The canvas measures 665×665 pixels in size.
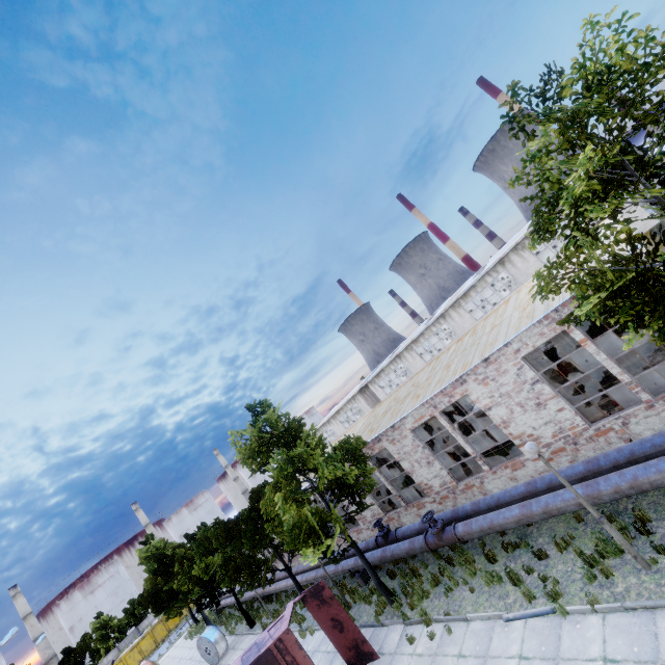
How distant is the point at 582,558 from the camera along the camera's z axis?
27.6 feet

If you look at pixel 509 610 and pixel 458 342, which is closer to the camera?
pixel 509 610

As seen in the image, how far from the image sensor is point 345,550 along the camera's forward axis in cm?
1286

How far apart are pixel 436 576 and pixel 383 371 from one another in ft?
104

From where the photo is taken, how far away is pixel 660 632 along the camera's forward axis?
630 centimetres

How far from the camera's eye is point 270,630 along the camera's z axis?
454 inches

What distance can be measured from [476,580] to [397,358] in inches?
1234

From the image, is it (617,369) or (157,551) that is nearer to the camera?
(617,369)

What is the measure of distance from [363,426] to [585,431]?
13250 millimetres

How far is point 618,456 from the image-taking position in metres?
9.05

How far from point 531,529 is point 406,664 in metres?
5.78

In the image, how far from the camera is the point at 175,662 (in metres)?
32.4

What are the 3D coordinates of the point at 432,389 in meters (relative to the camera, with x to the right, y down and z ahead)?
(4.55, 2.57, 15.09)

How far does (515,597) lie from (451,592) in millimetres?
2799

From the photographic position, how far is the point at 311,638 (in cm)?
1617

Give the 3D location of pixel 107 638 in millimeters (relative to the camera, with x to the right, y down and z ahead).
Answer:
(-34991, 47597, 51719)

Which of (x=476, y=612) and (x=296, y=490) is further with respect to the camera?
(x=296, y=490)

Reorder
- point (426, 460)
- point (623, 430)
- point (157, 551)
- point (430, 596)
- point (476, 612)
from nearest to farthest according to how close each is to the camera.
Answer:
point (476, 612)
point (623, 430)
point (430, 596)
point (426, 460)
point (157, 551)

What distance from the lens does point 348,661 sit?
11.8 metres

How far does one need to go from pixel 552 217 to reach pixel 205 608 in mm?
30270

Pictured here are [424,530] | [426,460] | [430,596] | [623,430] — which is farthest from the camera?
[426,460]

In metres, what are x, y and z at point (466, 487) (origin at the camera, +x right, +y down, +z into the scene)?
(6.05, 7.04, 15.08)

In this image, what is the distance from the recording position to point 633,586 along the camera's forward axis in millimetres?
7324
